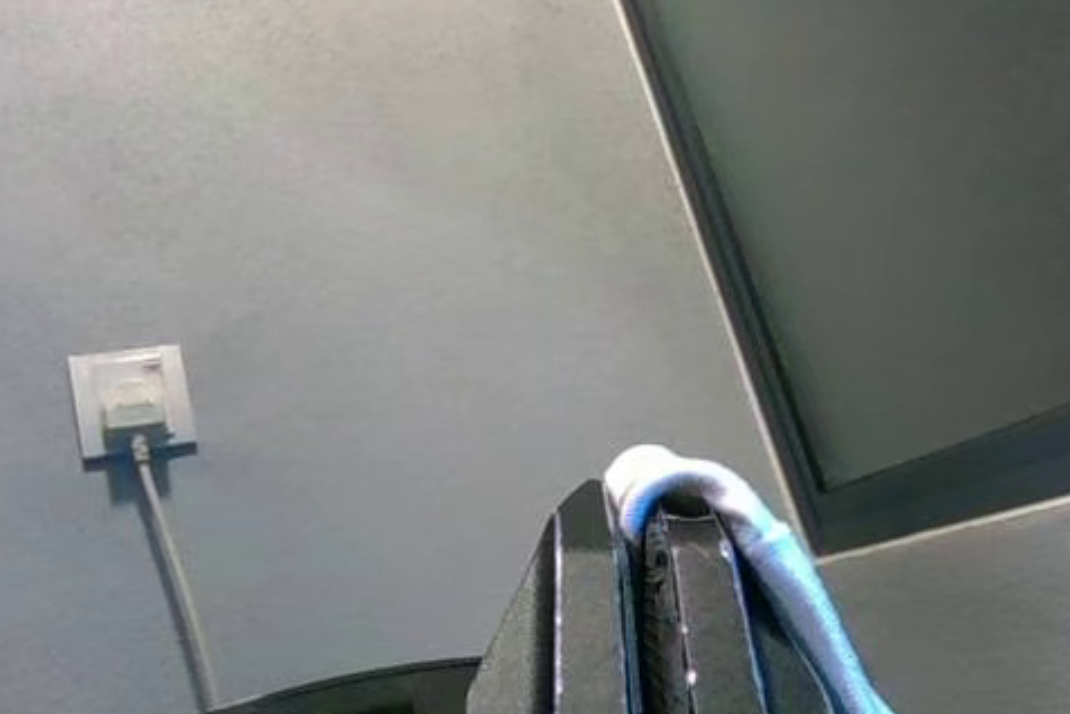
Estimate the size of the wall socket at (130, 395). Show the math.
Real size ≈ 7.2 cm
Edge pixels: (124, 350), (136, 437)
Size in the image = √((136 - 124)² + (437 - 350)²) = 88 px
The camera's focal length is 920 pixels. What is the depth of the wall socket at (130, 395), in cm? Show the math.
Distance = focal length × real size / size in the image = 920 × 7.2 / 88 = 75.3 cm
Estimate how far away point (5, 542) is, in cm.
65.8
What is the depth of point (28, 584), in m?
0.655
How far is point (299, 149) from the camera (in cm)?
86.8
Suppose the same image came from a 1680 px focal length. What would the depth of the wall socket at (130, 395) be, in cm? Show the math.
Distance = focal length × real size / size in the image = 1680 × 7.2 / 88 = 137.5 cm
